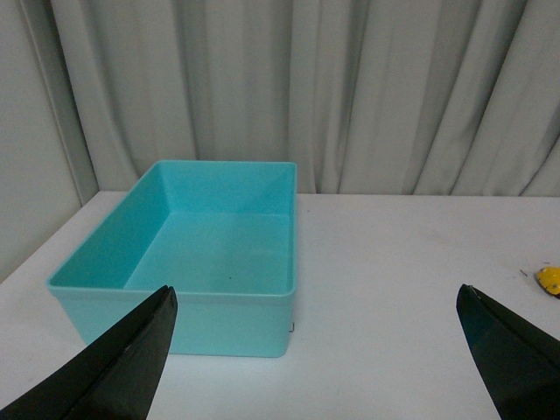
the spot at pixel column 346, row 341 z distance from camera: 39.8 cm
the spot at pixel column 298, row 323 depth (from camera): 41.8 cm
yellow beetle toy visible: yes
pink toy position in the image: not visible
